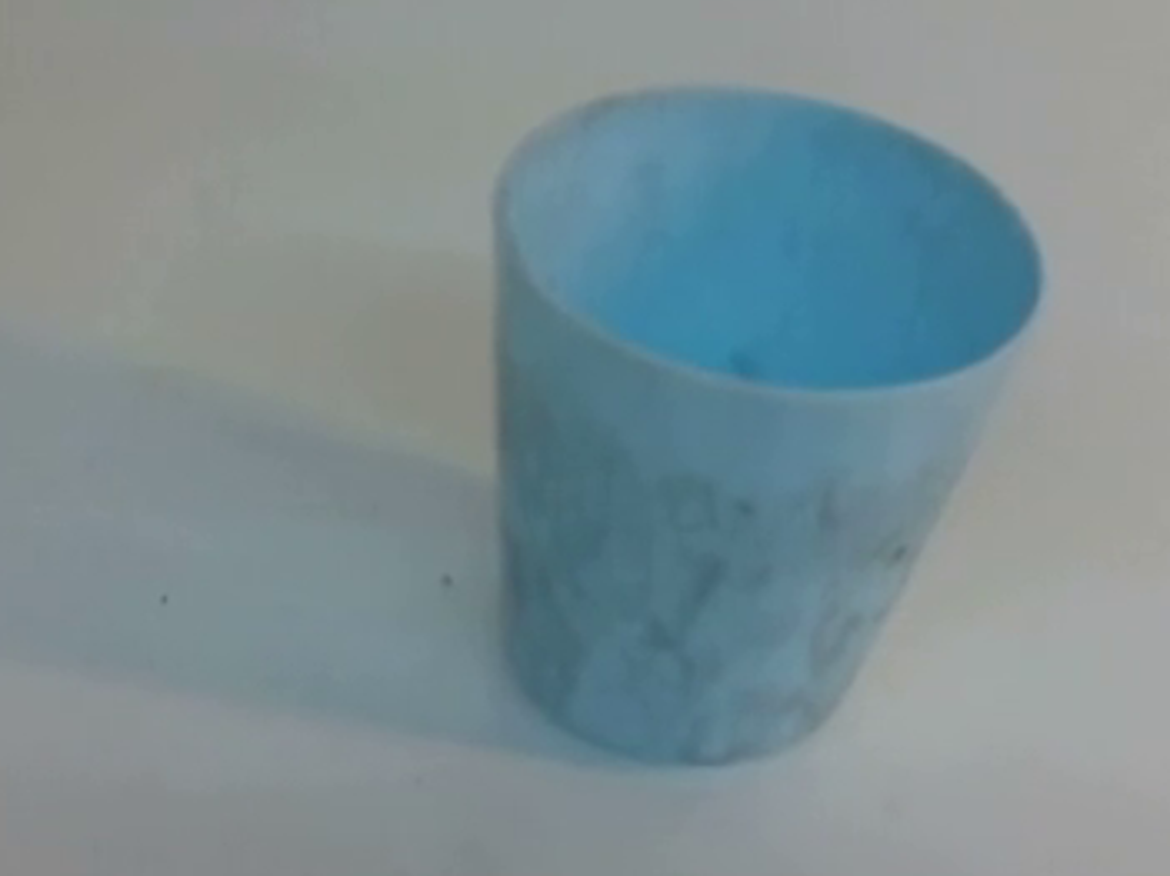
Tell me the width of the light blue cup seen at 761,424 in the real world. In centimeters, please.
6.8 cm wide.
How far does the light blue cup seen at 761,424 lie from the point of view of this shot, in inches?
10.2 in from the camera.
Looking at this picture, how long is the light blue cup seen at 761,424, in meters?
I'd put the light blue cup seen at 761,424 at 0.104 m.
